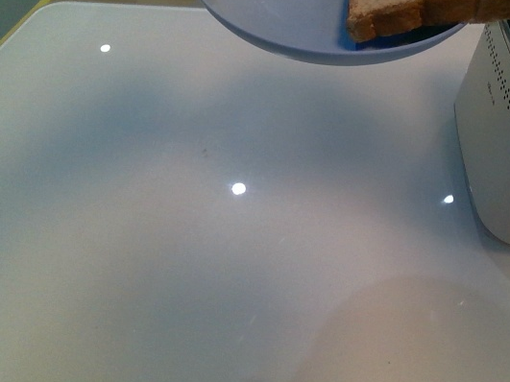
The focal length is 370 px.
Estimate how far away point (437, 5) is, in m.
0.20
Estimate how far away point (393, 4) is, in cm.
20.7
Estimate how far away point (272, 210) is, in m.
0.46
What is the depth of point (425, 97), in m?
0.60
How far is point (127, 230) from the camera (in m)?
0.47
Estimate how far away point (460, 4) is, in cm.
19.9
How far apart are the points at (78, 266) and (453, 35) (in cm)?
48.7
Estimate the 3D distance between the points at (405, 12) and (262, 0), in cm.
10.4
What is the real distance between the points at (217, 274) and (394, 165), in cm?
28.6
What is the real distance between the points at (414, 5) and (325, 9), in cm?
6.6
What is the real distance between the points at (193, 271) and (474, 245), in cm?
33.5
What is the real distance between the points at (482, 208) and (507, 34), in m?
0.19
